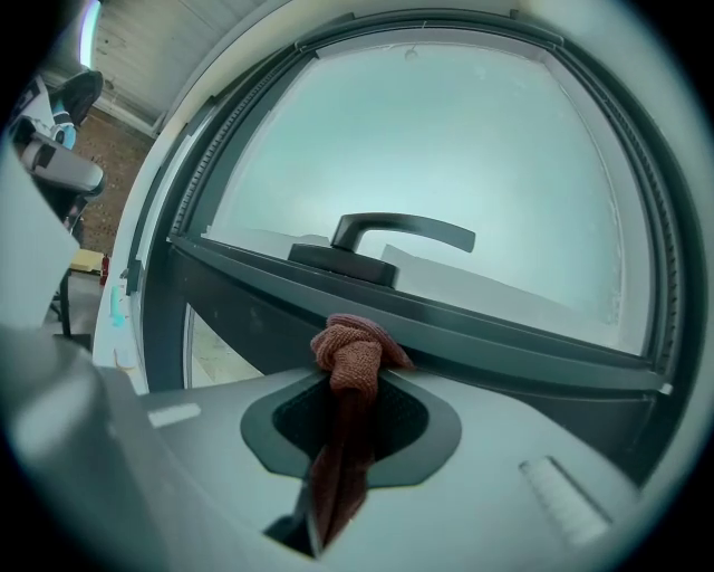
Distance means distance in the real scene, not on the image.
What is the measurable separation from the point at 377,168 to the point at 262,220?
19.8cm

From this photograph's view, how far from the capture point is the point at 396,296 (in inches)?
4.46

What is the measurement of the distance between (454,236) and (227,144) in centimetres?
51.3

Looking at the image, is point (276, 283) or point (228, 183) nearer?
point (276, 283)

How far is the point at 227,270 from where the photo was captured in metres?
0.142

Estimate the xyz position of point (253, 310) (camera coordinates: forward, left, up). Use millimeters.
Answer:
(142, 97, -27)

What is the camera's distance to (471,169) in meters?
0.157

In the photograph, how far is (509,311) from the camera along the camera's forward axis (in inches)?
5.16

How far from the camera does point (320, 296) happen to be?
10.9 cm

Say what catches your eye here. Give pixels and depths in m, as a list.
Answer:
- handle (389, 223): 0.142 m
- reddish-brown cloth (350, 355): 0.085 m
- bottom rail (470, 342): 0.079 m

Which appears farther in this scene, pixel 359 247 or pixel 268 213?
pixel 268 213

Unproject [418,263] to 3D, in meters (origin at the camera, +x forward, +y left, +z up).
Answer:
(0.166, -0.062, 0.018)

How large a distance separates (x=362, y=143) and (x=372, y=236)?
15.5 centimetres

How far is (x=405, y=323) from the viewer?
92 millimetres

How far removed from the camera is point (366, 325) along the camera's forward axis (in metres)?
0.096

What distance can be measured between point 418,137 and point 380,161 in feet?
0.216

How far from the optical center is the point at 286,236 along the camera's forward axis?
226mm

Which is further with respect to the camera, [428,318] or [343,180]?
[343,180]
